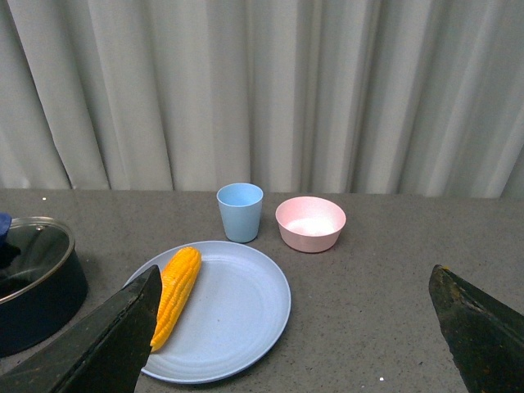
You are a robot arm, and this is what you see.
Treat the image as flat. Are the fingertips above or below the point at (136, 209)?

below

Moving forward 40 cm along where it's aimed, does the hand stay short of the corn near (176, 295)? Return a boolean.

false

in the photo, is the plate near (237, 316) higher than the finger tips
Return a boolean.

false

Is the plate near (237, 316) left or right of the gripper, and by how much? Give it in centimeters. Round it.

left: 4 cm

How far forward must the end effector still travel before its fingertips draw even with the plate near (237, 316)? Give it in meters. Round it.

0.21 m

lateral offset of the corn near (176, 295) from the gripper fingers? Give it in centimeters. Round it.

left: 12 cm

